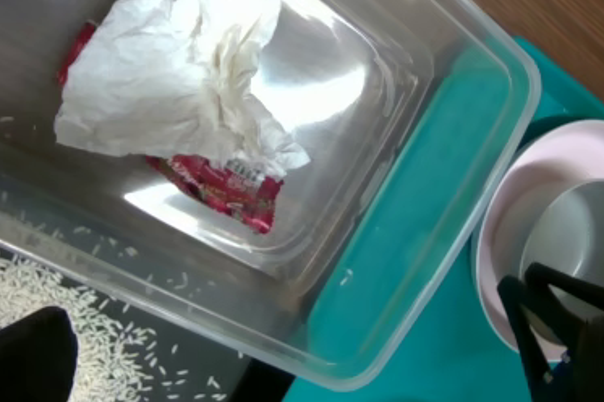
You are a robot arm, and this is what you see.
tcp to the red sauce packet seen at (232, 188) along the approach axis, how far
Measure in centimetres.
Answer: Something like 17.2 centimetres.
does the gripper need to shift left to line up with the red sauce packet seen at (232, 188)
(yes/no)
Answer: yes
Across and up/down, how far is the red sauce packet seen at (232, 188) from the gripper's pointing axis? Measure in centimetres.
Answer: It's 5.1 centimetres left and 6.9 centimetres down.
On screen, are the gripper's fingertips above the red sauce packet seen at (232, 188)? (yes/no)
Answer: No.
